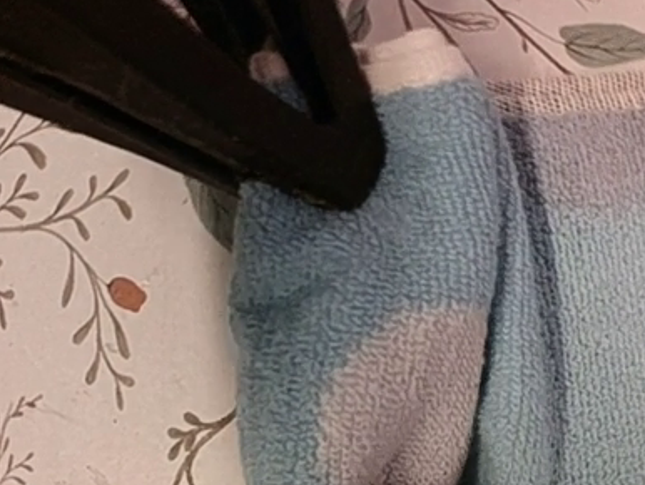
Estimate depth: the spot at pixel column 612, row 457.
about 10.4 cm
How much distance separates the camera from the spot at pixel column 19, row 325?
about 14.0 cm
Can you tell how far the spot at pixel column 595, row 475 is from the camera?
about 10.4 cm
Tell me the distance from the viewpoint to the spot at pixel column 206, row 367.
about 13.0 cm
